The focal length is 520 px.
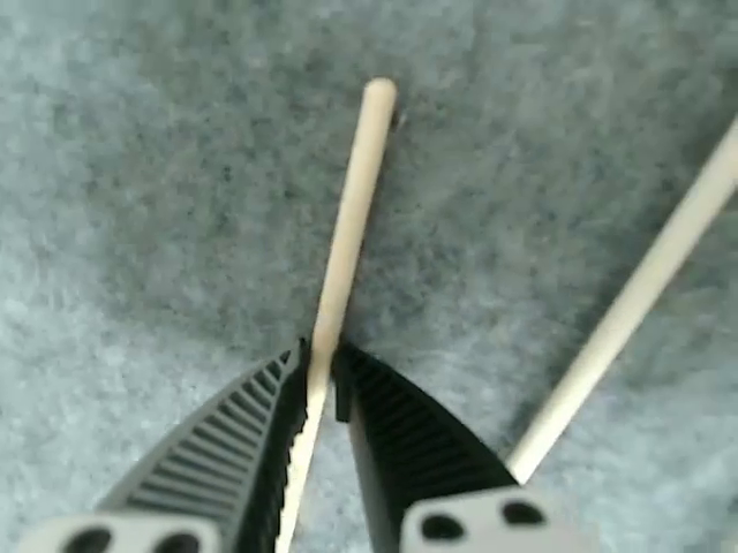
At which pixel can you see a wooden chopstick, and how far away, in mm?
(352, 207), 124 mm

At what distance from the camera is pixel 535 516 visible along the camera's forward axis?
7.4cm

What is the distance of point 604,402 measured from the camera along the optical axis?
130 mm

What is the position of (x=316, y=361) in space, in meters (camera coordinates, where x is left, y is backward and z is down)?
(0.013, -0.140, 0.021)

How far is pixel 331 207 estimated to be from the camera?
0.426ft

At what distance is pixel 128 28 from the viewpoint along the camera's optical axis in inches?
4.91

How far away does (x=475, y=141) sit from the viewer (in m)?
0.117

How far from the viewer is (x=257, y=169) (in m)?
0.130

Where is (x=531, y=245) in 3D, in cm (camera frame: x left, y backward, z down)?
(-3.9, -12.2, -0.9)

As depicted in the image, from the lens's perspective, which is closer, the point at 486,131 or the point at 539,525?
the point at 539,525

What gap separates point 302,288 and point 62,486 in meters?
0.134

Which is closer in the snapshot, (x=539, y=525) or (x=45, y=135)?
(x=539, y=525)

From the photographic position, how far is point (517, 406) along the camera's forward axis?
13.8 cm

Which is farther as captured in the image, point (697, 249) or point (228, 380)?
point (228, 380)

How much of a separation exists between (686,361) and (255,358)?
11.1 cm

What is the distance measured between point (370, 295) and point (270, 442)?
5.3 centimetres

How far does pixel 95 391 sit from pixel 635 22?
180mm

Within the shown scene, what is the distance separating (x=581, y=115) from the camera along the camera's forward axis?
11.0cm
